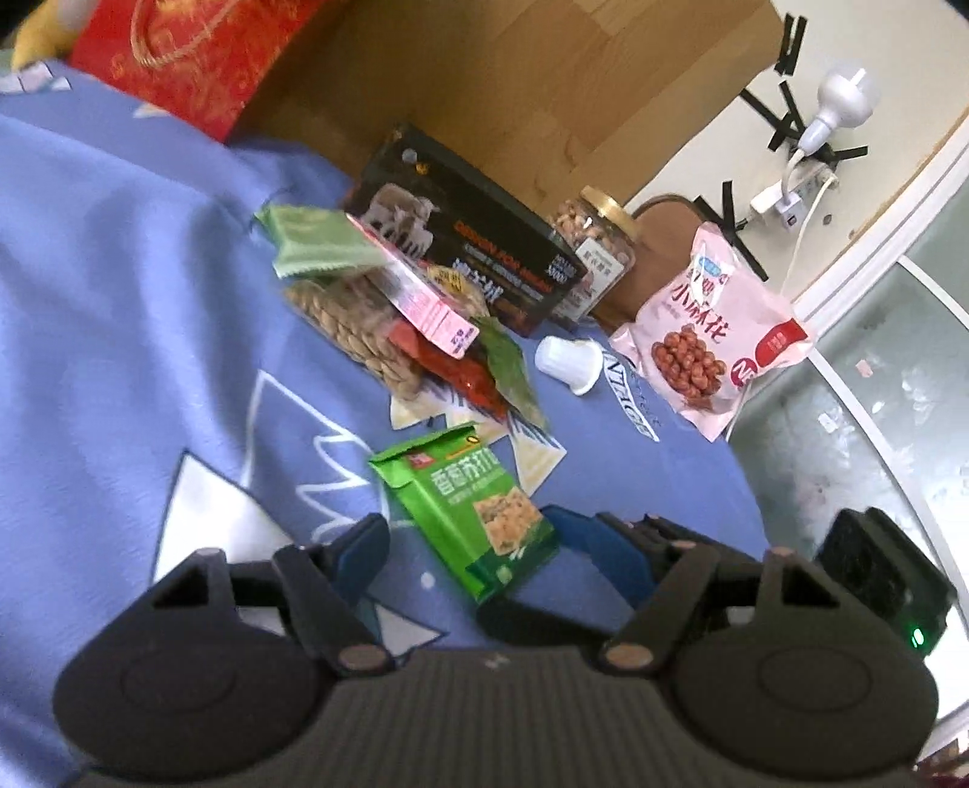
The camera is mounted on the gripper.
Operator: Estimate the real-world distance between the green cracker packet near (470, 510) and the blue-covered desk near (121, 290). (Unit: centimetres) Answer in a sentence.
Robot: In the real scene, the green cracker packet near (470, 510) and the blue-covered desk near (121, 290) are separated by 17.4 cm, point to point.
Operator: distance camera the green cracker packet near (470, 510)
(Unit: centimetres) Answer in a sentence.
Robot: Seen from the camera, the green cracker packet near (470, 510) lies at a depth of 17.6 cm.
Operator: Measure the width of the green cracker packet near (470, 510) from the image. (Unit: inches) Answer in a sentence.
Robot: A grasp on the green cracker packet near (470, 510) requires a jaw opening of about 2.8 in.
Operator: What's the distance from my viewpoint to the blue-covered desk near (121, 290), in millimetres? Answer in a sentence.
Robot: The blue-covered desk near (121, 290) appears at a camera distance of 132 mm.
